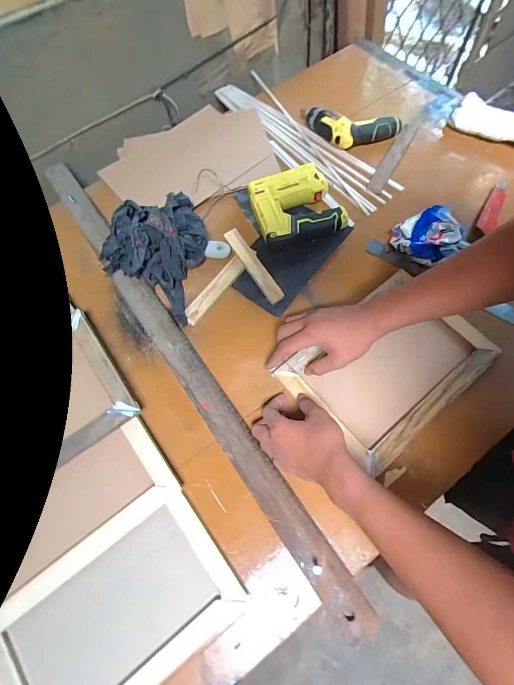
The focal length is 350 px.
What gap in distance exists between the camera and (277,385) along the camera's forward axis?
55.7cm

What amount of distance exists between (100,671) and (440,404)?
560 mm

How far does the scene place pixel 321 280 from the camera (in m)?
0.62

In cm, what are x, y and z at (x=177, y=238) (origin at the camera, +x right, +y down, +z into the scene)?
(-13.5, -17.6, 59.3)

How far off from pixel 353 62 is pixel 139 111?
0.51 meters

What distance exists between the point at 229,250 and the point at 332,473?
0.41 meters

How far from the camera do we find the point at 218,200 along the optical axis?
2.284ft

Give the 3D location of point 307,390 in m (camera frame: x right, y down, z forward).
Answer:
(0.077, 0.074, 0.541)

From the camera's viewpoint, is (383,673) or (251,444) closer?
(251,444)

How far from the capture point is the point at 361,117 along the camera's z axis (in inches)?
30.79

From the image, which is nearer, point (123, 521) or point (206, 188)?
point (123, 521)

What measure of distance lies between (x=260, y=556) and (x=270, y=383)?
0.784ft

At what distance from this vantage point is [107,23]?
63.3 cm

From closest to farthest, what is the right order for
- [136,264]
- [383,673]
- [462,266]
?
1. [462,266]
2. [136,264]
3. [383,673]

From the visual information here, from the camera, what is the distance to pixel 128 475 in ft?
1.63

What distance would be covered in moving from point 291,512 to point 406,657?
1024 millimetres

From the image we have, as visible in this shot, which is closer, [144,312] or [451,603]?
[451,603]

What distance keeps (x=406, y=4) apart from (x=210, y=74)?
3.131ft

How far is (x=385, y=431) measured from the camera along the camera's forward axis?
52.7 cm

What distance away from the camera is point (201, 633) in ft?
1.43

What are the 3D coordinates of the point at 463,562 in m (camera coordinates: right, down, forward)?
(0.169, 0.180, 0.291)

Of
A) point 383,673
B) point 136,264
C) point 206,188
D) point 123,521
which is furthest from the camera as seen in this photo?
point 383,673

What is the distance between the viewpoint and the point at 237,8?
0.73 m
